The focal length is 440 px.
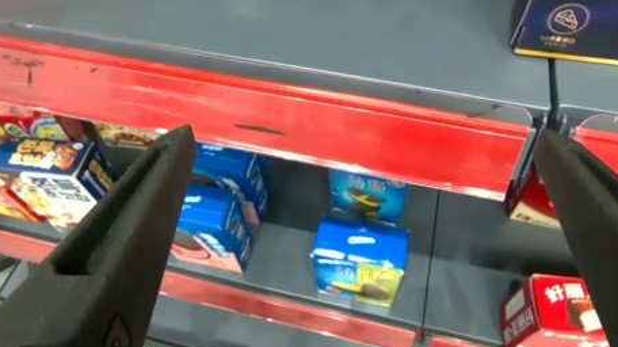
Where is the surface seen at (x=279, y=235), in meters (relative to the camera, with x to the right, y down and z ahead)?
(-0.039, 0.084, 0.613)

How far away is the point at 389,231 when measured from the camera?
468 millimetres

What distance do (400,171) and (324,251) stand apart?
0.850 ft

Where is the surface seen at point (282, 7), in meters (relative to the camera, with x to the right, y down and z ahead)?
(-0.014, -0.092, 0.241)

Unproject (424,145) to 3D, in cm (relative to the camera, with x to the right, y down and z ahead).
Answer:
(5.6, -1.3, 20.8)

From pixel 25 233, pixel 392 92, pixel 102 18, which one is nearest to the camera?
pixel 392 92

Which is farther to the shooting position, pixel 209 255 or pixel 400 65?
pixel 209 255

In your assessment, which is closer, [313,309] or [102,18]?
[102,18]

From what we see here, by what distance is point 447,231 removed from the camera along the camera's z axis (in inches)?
23.60

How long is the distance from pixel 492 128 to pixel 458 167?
1.03 inches

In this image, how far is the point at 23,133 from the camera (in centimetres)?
66.9

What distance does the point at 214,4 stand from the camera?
246 mm

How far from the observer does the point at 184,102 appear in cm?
23.2

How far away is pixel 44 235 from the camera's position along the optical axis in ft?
2.10

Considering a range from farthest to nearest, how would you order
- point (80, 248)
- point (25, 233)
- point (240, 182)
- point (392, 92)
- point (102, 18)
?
point (25, 233)
point (240, 182)
point (102, 18)
point (392, 92)
point (80, 248)

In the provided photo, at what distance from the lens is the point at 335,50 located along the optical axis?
0.722 feet

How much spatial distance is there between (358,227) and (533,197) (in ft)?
0.82

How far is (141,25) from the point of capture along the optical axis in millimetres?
240

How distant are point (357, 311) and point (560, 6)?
1.472ft

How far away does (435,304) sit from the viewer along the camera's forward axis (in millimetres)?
554

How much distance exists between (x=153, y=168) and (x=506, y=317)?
0.52 metres

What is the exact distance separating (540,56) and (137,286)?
0.20 meters
